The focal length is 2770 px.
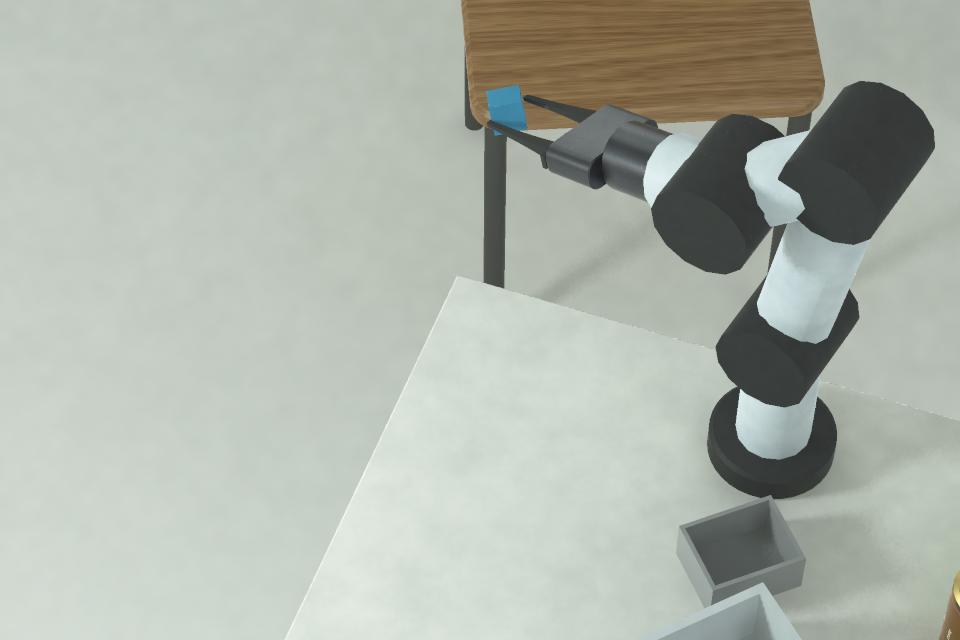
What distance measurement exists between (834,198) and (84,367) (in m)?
1.578

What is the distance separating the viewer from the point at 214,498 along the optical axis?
3.593 m

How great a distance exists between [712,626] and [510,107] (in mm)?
531

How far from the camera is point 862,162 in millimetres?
2370

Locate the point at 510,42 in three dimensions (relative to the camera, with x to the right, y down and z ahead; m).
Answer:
(0.038, -0.346, 3.457)

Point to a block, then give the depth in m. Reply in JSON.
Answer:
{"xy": [507, 108], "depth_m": 2.651}

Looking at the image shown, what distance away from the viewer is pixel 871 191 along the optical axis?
2.367m

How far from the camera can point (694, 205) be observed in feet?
7.967

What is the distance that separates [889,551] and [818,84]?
851 mm

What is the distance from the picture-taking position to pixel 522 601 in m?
2.706

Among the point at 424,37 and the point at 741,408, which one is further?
the point at 424,37

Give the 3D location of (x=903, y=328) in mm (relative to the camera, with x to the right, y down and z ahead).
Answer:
(576, 12, 3764)

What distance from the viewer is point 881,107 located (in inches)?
94.65

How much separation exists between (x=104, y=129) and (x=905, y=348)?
46.51 inches

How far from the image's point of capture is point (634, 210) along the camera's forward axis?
3889 mm

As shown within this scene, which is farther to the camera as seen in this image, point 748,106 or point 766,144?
point 748,106

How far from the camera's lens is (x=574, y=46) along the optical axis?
3.453 metres

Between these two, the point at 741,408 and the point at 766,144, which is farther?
the point at 741,408
